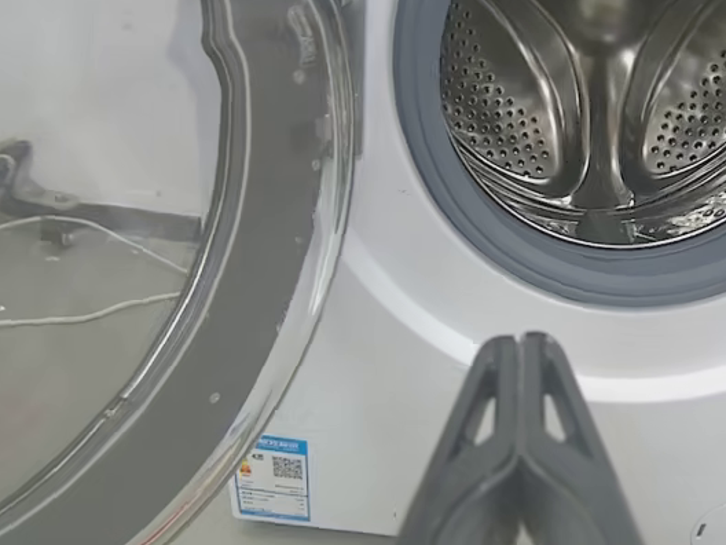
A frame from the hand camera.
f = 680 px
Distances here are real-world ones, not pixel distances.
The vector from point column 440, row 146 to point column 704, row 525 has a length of 428 millimetres.
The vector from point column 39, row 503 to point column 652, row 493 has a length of 474 millimetres.
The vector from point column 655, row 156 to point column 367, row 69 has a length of 508 millimetres.
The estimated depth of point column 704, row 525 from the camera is 574 millimetres.
